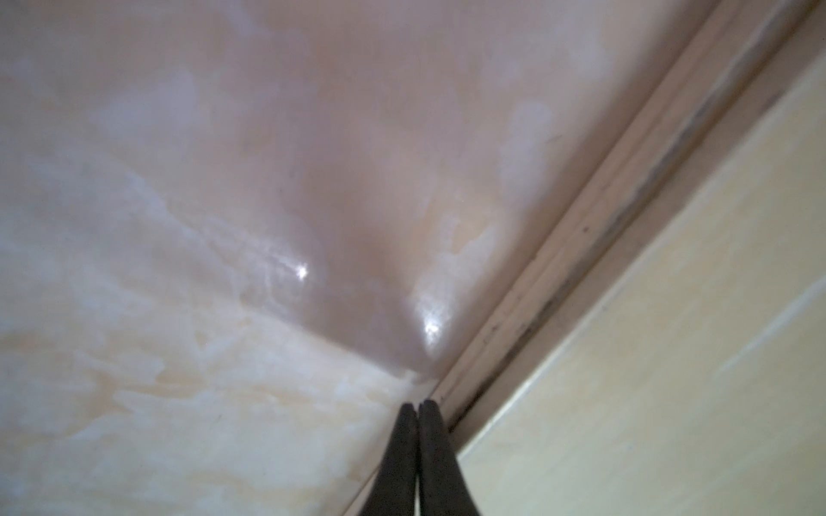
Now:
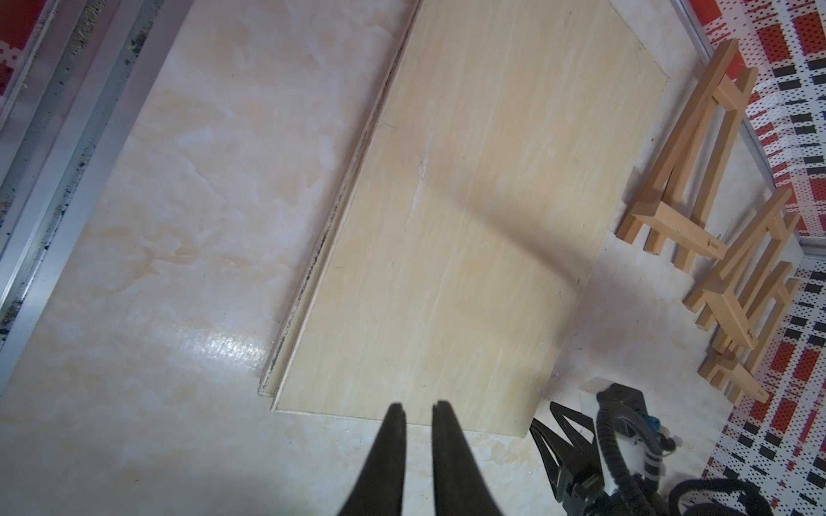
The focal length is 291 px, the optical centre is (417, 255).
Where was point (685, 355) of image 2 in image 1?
out of view
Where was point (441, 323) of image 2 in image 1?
out of view
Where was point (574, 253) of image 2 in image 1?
out of view
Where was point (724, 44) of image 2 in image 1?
out of view
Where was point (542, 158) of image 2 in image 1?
out of view
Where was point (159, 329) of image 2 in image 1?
[153, 483]
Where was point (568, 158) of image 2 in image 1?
out of view
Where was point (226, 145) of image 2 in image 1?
[246, 122]
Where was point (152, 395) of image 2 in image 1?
out of view
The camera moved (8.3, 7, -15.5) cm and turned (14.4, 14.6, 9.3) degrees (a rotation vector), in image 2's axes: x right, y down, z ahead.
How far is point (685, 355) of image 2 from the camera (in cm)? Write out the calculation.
Same point in image 1: out of view, so can't triangulate
Estimated depth ≈ 53.7 cm
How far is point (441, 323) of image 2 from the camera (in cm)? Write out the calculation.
Same point in image 1: out of view, so can't triangulate
Estimated depth ≈ 29.0 cm
